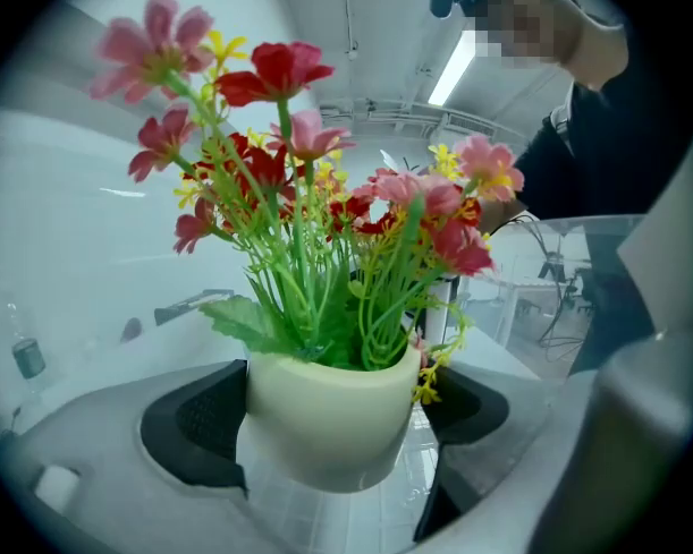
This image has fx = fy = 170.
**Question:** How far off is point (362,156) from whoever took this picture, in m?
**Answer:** 2.69

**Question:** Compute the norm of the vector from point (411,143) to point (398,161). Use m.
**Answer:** 0.47

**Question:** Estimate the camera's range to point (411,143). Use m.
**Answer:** 2.57

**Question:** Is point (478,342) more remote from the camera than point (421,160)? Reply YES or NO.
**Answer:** NO

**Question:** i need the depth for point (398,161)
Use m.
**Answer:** 2.66

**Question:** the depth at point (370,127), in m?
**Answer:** 2.48

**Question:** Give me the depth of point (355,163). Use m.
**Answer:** 2.72

